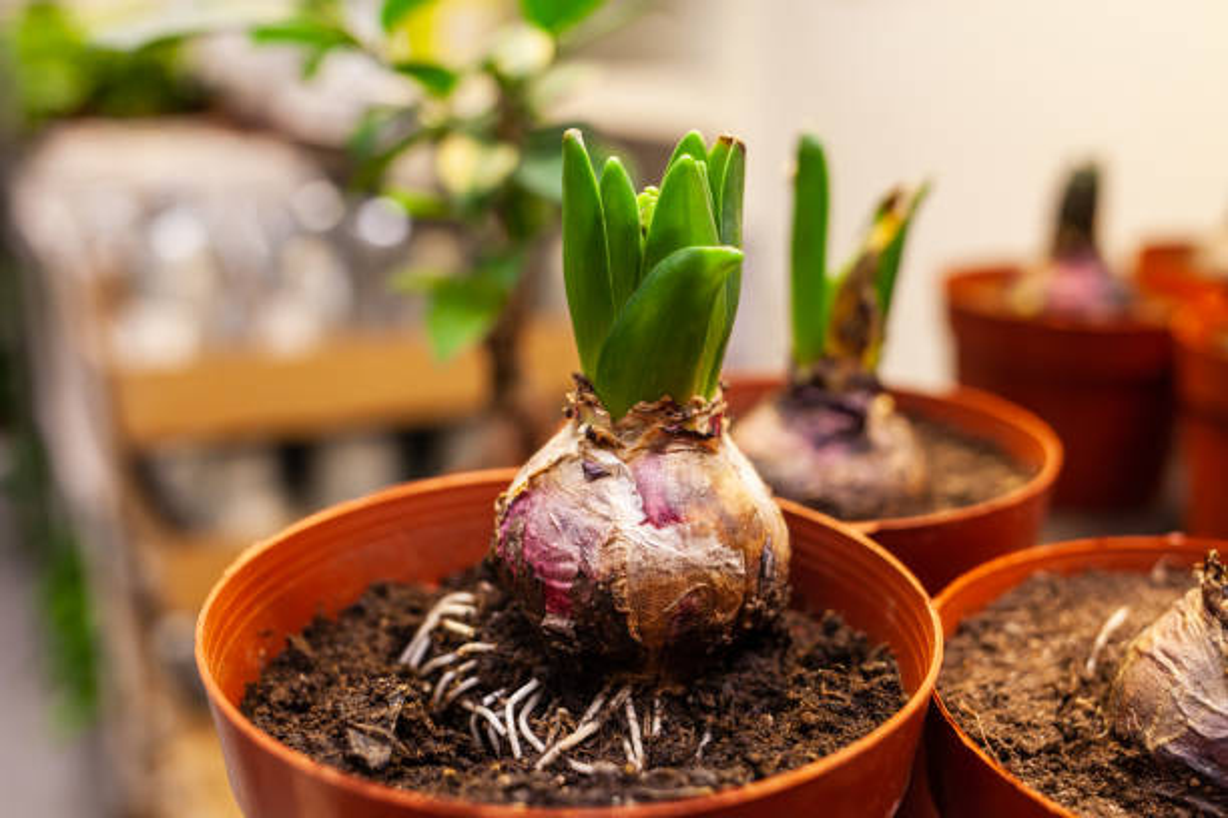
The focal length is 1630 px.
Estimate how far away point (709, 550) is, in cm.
45.3
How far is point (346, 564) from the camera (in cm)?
52.4
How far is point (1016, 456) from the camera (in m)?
0.645
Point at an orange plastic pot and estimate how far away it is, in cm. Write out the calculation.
Location: (966, 524)
Opposite edges: (725, 395), (1042, 516)
Size in pixels = √((1042 − 725)² + (516 − 395)²) = 339 px
Real size ≈ 11.5 cm
Distance = focal length × real size ÷ size in pixels = 1630 × 11.5 ÷ 339 = 55.3 cm
